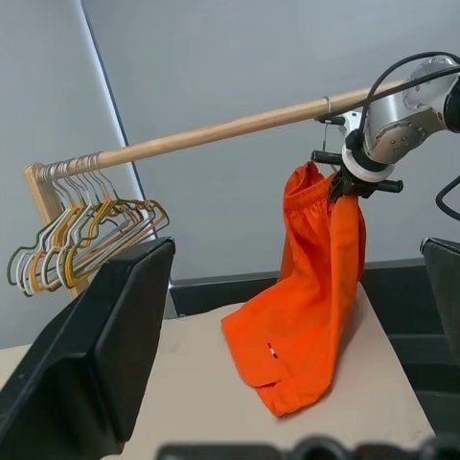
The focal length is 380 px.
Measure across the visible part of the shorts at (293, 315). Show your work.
Actual span ~ 25.9 cm
Edge pixels: (257, 393), (349, 196)
Span in the image = sqrt((349 - 257)**2 + (393 - 196)**2) = 217 px
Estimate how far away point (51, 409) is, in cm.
6.0
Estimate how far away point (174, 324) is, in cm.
65.3
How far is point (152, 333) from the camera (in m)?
0.085
